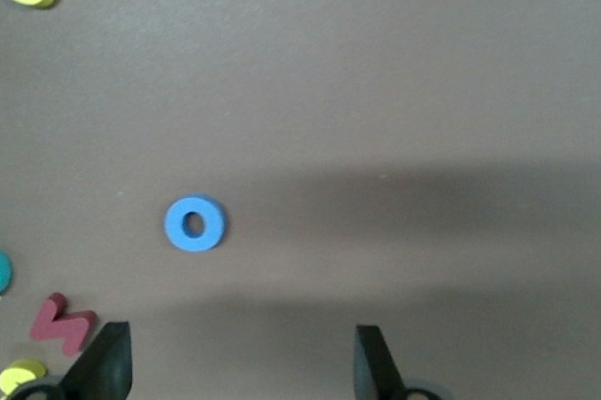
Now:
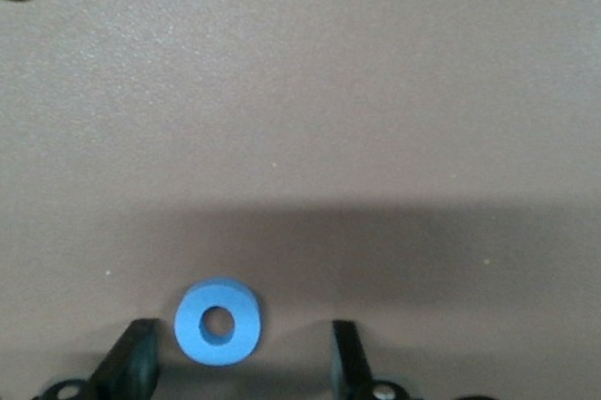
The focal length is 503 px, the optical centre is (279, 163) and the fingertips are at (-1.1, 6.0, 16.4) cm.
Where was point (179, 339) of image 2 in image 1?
[167, 233]
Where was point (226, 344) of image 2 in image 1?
[200, 237]
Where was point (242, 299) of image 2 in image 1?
[209, 207]
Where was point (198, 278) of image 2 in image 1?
[181, 194]
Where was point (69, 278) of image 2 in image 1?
[94, 198]
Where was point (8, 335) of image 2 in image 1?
[59, 237]
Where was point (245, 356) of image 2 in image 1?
[213, 245]
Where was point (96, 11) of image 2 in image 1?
[99, 12]
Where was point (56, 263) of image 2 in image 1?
[85, 188]
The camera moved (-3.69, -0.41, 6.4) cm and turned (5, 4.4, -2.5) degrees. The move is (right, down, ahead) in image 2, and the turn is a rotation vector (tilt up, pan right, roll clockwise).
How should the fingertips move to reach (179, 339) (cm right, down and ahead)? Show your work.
Same point in image 1: (167, 233)
Lens distortion: small
Without the rotation = (167, 233) rotated by (-5, -4.4, 2.5) degrees = (119, 274)
Parallax in y = 274 - 339 = -65 px
Pixels from centre = 274 - 163 = 111 px
Depth = (focal length × move down - pixels from centre × move ahead) / parallax = (503 × (-0.41) - 111 × 6.4) / (-65) = (-206.23 - 710.4) / (-65) = -916.63 / (-65) = 14.1 cm
Right of the camera = (x - centre x) × depth / focal length = (179 - 279) × 14.1 / 503 = -2.8 cm
Down from the camera = (y - centre y) × depth / focal length = (339 - 163) × 14.1 / 503 = 4.9 cm
Offset = (right, down, depth) - fingertips = (-2.8, 4.9, 14.1) - (-1.1, 6.0, 16.4) = (-1.7, -1.1, -2.3) cm
Is that point where the fingertips would close? maybe
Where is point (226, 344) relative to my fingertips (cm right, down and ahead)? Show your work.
Same point in image 1: (200, 237)
Lens distortion: small
Without the rotation = (200, 237) rotated by (-5, -4.4, 2.5) degrees = (154, 280)
Parallax in x = 154 - 226 = -72 px
Pixels from centre = 154 - 279 = -125 px
Depth = (focal length × move right - pixels from centre × move ahead) / parallax = (503 × (-3.69) - (-125) × 6.4) / (-72) = (-1856.07 - (-800)) / (-72) = -1056.07 / (-72) = 14.7 cm
Right of the camera = (x - centre x) × depth / focal length = (226 - 279) × 14.7 / 503 = -1.5 cm
Down from the camera = (y - centre y) × depth / focal length = (344 - 163) × 14.7 / 503 = 5.3 cm
Offset = (right, down, depth) - fingertips = (-1.5, 5.3, 14.7) - (-1.1, 6.0, 16.4) = (-0.4, -0.7, -1.7) cm
Is that point where the fingertips would close? yes
